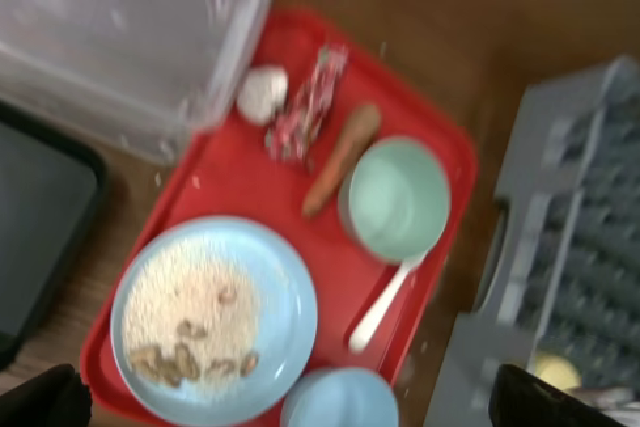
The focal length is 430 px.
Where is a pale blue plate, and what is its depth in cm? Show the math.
Location: (246, 242)
Endpoints: (111, 323), (316, 323)
Apparent span = 316 - 111 = 205 px
Real span ≈ 18.3 cm
Depth = focal length · real span / apparent span = 430 · 18.3 / 205 = 38.4 cm
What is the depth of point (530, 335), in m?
0.421
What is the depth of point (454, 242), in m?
0.501
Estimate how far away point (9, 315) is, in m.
0.332
